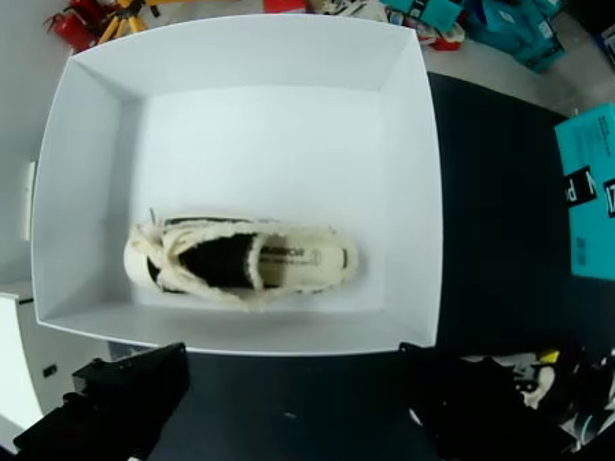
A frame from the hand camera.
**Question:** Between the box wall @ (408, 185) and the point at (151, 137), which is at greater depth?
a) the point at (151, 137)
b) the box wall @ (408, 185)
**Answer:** a

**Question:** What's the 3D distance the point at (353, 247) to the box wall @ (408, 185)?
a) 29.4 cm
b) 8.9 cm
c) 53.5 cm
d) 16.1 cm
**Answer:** b

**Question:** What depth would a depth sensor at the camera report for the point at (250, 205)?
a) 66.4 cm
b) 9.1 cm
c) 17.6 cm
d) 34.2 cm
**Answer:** d

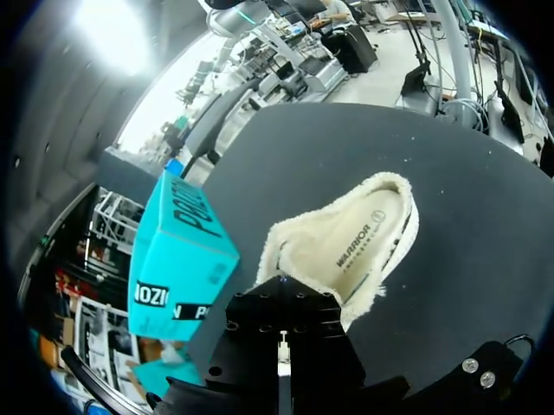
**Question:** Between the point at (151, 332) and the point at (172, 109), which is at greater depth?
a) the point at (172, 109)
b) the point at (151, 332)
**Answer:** a

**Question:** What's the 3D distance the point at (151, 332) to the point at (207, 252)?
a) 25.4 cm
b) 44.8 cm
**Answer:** a

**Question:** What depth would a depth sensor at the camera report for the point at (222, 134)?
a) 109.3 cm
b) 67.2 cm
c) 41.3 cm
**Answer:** a

